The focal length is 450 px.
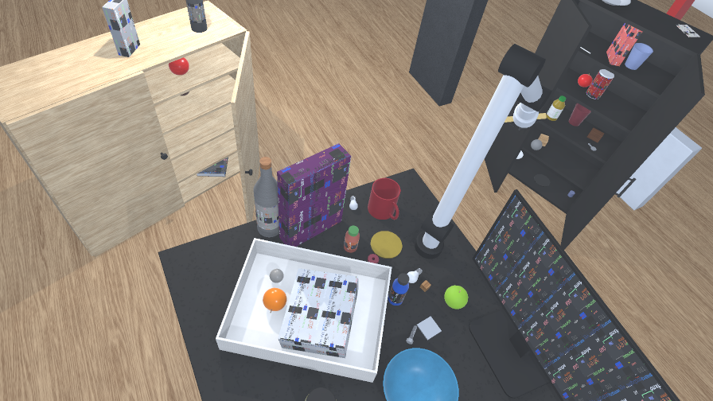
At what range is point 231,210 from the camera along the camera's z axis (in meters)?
2.158

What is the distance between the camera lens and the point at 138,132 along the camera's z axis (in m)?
1.682

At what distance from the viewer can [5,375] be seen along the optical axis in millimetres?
1602

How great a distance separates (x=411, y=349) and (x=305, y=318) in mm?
283

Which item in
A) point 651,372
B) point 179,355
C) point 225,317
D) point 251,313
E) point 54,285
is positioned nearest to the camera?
point 651,372

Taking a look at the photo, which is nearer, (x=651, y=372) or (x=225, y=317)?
(x=651, y=372)

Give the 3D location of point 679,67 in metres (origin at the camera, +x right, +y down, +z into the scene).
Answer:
(1.344, -0.554, 1.851)

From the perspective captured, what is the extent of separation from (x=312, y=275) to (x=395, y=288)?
0.756 feet

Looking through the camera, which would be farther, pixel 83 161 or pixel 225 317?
pixel 83 161

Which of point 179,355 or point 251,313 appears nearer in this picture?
point 251,313

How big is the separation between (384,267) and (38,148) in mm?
1178

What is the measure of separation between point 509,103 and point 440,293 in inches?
23.20

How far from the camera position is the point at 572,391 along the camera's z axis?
102.9 cm

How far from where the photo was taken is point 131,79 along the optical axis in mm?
1526

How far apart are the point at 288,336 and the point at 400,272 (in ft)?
1.308

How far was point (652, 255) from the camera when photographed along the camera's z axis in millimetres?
2285

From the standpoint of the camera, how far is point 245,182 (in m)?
1.840

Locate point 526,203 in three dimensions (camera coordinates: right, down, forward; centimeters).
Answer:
(39.3, 0.6, 103.0)

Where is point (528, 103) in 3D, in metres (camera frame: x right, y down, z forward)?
(0.476, -0.267, 1.232)

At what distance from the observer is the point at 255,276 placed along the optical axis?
4.180ft

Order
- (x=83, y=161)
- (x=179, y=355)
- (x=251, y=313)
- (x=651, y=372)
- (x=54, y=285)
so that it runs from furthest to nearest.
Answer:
(x=54, y=285) > (x=179, y=355) > (x=83, y=161) > (x=251, y=313) > (x=651, y=372)

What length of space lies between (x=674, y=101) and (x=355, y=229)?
4.258 feet

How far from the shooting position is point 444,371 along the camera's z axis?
113.2 centimetres
